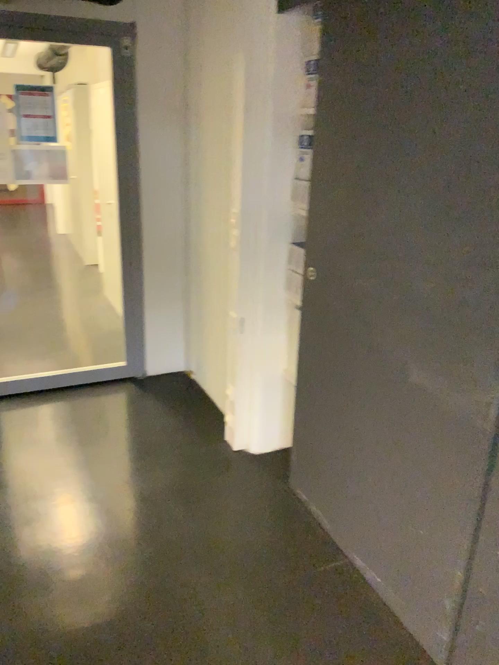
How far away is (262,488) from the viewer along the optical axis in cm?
259

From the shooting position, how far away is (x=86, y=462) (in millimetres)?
2727

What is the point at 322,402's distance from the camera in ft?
7.32

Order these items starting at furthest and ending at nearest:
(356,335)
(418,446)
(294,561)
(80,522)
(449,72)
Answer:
(80,522) > (294,561) > (356,335) > (418,446) > (449,72)

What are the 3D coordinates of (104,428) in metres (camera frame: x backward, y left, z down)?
(-3.05, 0.80, 0.57)

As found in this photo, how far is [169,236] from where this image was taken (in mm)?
3461

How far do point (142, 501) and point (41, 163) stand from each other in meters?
1.92

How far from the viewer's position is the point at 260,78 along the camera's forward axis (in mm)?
2281

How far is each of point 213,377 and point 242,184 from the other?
1276 mm

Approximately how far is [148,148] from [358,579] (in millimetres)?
2519

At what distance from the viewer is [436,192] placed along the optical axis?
152 centimetres

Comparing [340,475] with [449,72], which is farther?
[340,475]

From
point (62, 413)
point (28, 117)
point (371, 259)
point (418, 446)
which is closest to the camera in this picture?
point (418, 446)

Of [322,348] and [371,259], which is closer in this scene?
[371,259]

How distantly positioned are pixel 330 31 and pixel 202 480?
1.96m

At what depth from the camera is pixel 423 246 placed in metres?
1.59

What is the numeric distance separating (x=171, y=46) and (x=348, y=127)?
1.72 m

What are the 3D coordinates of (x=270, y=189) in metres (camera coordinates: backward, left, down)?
(-2.43, -0.10, -0.60)

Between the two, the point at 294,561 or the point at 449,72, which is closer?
the point at 449,72

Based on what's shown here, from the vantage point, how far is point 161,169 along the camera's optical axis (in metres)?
3.31

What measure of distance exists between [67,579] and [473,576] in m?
1.39

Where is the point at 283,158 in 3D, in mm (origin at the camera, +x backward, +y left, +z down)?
(-2396, -151, -722)

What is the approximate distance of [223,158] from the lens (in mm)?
2842
